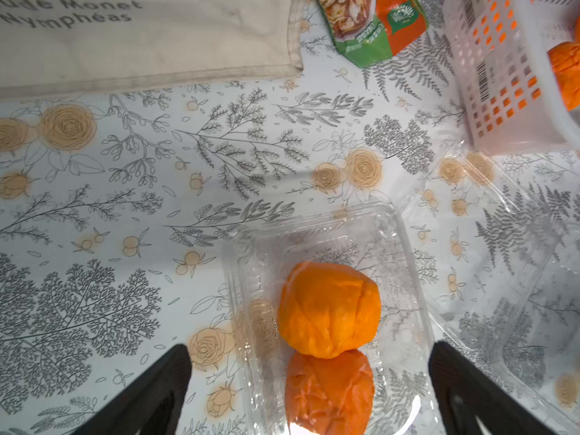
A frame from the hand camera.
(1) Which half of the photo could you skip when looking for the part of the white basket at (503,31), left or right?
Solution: left
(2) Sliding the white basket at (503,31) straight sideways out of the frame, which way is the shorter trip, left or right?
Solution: right
